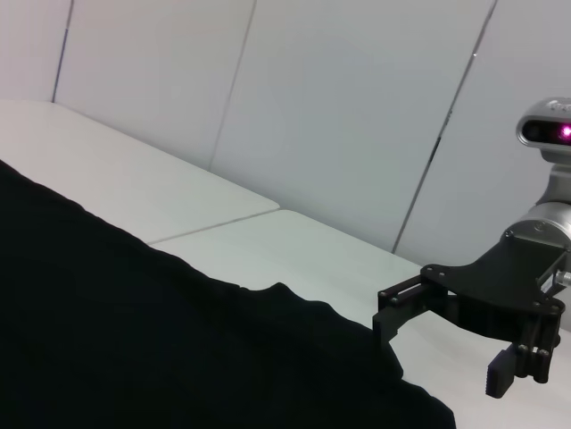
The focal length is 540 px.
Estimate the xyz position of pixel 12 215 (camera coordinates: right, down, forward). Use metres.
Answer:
(-0.280, -0.002, 0.577)

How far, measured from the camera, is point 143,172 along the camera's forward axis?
89.6 centimetres

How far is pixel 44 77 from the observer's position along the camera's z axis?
1.122 meters

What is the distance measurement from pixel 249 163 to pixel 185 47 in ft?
0.825

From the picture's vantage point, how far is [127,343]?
1.405 feet

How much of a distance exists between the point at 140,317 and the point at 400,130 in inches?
22.79

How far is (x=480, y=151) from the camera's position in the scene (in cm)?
84.3

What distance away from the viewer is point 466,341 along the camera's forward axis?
65.5 cm

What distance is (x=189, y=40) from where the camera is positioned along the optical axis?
3.381ft

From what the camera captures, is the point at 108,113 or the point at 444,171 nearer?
the point at 444,171

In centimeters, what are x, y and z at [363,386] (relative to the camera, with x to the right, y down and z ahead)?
(7.2, 14.4, 46.7)

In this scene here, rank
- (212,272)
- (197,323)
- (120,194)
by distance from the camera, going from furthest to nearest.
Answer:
(120,194) → (212,272) → (197,323)

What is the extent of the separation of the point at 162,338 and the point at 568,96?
0.664 meters

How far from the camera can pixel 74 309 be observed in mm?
451

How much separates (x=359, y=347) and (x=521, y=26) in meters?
0.555

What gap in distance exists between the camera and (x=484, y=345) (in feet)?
2.173

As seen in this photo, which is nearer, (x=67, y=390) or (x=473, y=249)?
(x=67, y=390)

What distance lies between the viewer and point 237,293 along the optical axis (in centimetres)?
56.5

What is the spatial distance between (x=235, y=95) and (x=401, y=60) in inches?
12.15

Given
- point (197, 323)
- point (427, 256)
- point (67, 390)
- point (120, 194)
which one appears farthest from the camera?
point (427, 256)

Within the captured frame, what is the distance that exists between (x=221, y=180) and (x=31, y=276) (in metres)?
0.564

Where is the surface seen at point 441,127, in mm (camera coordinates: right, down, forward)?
(255, -143, 863)

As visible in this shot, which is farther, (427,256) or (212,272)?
(427,256)
